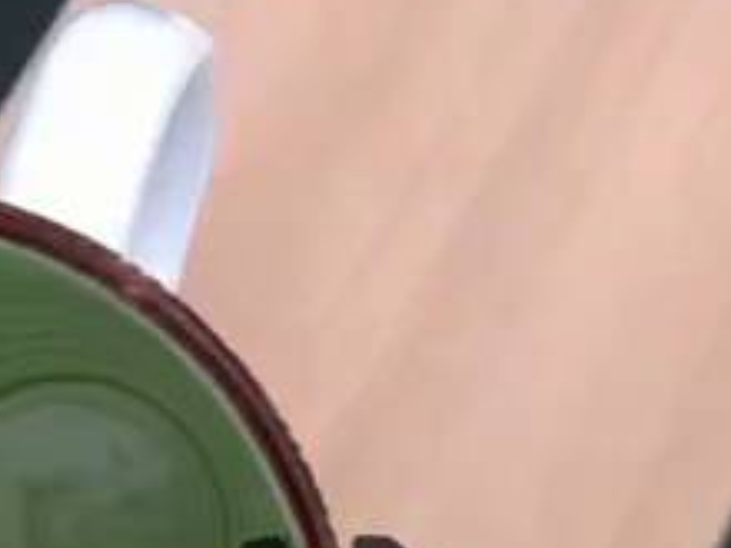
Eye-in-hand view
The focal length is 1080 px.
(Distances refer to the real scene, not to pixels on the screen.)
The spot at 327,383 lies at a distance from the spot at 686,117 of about 112 millimeters.
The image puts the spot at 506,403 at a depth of 265 millimeters.
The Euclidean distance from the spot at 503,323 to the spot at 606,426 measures 36 millimeters.
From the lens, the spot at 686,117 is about 287 millimeters away.
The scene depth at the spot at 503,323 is 268 millimeters.
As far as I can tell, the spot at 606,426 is 271 millimeters from the camera.
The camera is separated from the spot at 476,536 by 259 millimeters.
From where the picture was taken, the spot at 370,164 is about 265 millimeters away.
